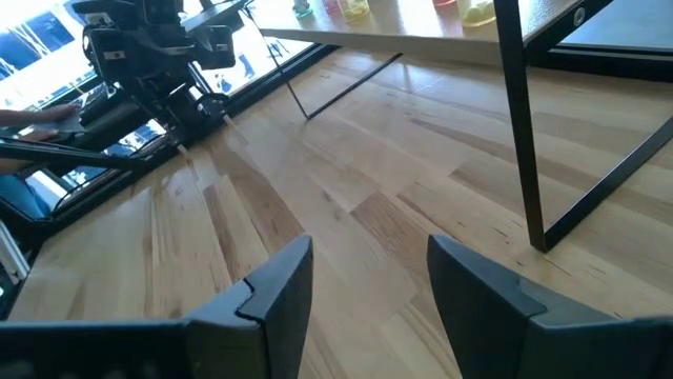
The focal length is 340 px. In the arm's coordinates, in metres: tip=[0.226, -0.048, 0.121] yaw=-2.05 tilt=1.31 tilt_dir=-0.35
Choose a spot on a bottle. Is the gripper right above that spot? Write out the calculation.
Bottle: pixel (475, 20)
Spot straight below the gripper: below the image
Error right in the image: about 0.071 m
Error up in the image: about 0.118 m
Image right, in the arm's axes = (cos(yaw), sin(yaw)) = (cos(-2.05), sin(-2.05)) = (-0.461, -0.887)
Image up, in the arm's axes = (-sin(yaw), cos(yaw)) = (0.887, -0.461)
Move = error right * image right + error up * image up = 0.071 * (-0.461, -0.887) + 0.118 * (0.887, -0.461) = (0.072, -0.117) m
New position = tip + move = (0.226, -0.048) + (0.072, -0.117) = (0.298, -0.165) m
Length of the move = sqrt(0.072^2 + (-0.117)^2) = 0.137 m
Lined up (within 0.02 m)? 0.137 >= 0.02, so no
